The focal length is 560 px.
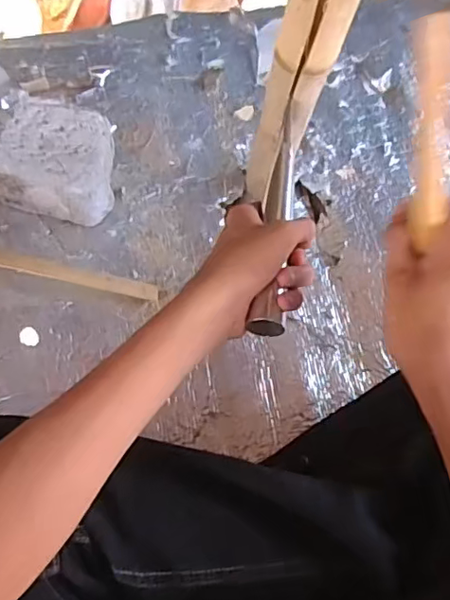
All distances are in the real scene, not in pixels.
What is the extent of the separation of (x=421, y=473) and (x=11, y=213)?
54.0 centimetres

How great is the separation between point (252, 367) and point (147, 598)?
0.282m

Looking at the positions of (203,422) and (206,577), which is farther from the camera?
(203,422)

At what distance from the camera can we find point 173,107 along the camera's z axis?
0.756 m

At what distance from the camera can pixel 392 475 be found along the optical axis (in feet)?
1.508

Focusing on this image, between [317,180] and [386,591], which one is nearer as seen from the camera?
[386,591]

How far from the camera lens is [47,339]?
617mm

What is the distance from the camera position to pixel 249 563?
16.28 inches

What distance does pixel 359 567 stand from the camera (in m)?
0.412

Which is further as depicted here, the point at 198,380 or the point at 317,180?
the point at 317,180

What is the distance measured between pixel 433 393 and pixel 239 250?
0.559 ft

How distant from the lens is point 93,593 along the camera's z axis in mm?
379

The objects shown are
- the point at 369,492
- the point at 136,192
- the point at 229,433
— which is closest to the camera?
the point at 369,492

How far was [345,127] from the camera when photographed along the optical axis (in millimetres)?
749

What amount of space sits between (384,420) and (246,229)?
0.223 meters

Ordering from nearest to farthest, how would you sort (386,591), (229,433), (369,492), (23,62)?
1. (386,591)
2. (369,492)
3. (229,433)
4. (23,62)

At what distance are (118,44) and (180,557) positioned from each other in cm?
68.6

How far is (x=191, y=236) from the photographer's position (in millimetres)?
684

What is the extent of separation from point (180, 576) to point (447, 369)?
0.774 feet

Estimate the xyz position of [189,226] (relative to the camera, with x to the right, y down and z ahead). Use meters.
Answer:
(-0.044, -0.091, 0.688)

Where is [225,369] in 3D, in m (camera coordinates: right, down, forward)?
(0.000, 0.077, 0.622)

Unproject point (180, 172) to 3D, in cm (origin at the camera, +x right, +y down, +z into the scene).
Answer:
(-5.7, -16.4, 71.7)

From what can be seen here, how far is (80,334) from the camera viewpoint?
623 mm
